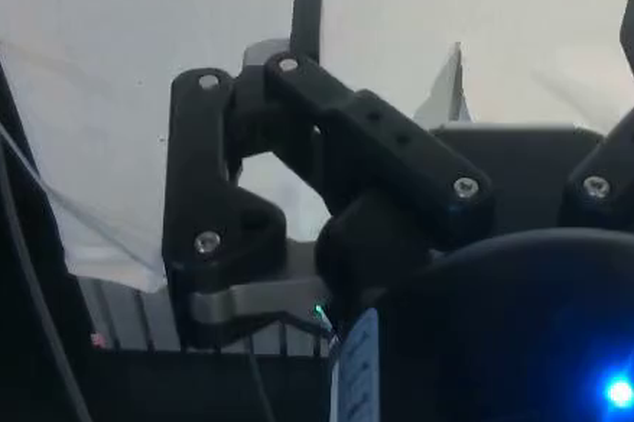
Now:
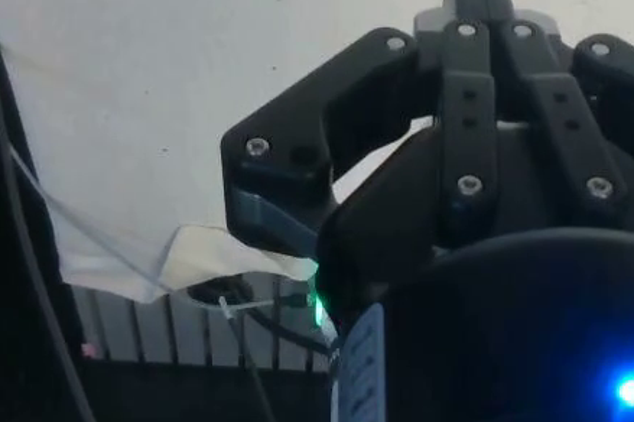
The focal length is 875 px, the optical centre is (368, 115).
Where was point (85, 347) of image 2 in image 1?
[95, 337]
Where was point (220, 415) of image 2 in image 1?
[228, 402]
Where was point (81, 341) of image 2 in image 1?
[90, 332]
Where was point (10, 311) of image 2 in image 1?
[20, 302]
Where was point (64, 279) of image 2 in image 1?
[69, 270]
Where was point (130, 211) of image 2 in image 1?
[131, 202]
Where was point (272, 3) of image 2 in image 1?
out of view
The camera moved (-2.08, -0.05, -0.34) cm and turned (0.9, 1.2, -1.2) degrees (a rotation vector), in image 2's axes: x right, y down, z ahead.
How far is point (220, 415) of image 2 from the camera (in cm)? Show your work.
Match in image 1: (228, 402)
Lens distortion: small
With the camera's turn undone = (228, 402) rotated by (-0.9, -1.2, 1.2) degrees = (202, 415)
Disparity in x = 202 - 220 = -18 px
Pixels from centre = 202 - 368 = -166 px
Depth = (focal length * move right - pixels from centre * move ahead) / disparity = (875 * (-2.08) - (-166) * (-0.34)) / (-18) = (-1820 - 56.44) / (-18) = -1876.44 / (-18) = 104.2 cm
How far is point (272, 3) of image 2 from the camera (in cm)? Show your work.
Match in image 1: out of view, so can't triangulate
Depth by eye: about 67.8 cm
